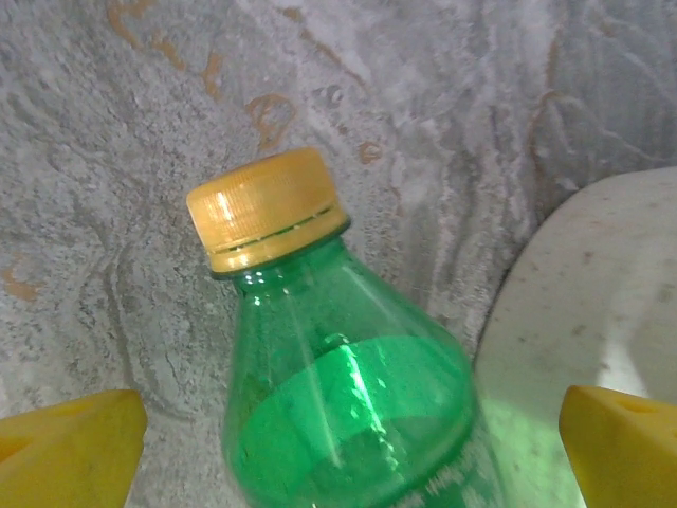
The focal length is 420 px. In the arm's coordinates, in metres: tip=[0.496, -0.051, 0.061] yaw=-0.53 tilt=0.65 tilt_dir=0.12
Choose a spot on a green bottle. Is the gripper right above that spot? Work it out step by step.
Green bottle: pixel (339, 402)
Spot straight below the gripper: (349, 410)
Gap right in the picture ≈ -0.009 m
Gap up in the picture ≈ 0.009 m
Picture right, in the arm's axes = (cos(yaw), sin(yaw)) = (cos(-0.53), sin(-0.53)) = (0.863, -0.506)
Picture up, in the arm's axes = (-sin(yaw), cos(yaw)) = (0.506, 0.863)
Move = gap right × picture right + gap up × picture up = -0.009 × (0.863, -0.506) + 0.009 × (0.506, 0.863) = (-0.003, 0.012) m
Target = tip + move = (0.496, -0.051) + (-0.003, 0.012) = (0.493, -0.039) m
Distance to move = √((-0.003)² + 0.012²) = 0.012 m
Lined up (within 0.02 m)? 0.012 < 0.02, so yes
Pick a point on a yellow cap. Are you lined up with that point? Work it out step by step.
Yellow cap: pixel (267, 210)
Spot straight below the gripper: (349, 410)
Gap right in the picture ≈ -0.019 m
Gap up in the picture ≈ 0.044 m
Picture right, in the arm's axes = (cos(yaw), sin(yaw)) = (cos(-0.53), sin(-0.53)) = (0.863, -0.506)
Picture up, in the arm's axes = (-sin(yaw), cos(yaw)) = (0.506, 0.863)
Move = gap right × picture right + gap up × picture up = -0.019 × (0.863, -0.506) + 0.044 × (0.506, 0.863) = (0.006, 0.048) m
Target = tip + move = (0.496, -0.051) + (0.006, 0.048) = (0.502, -0.003) m
Distance to move = √(0.006² + 0.048²) = 0.048 m
Lined up (within 0.02 m)? 0.048 ≥ 0.02, so no
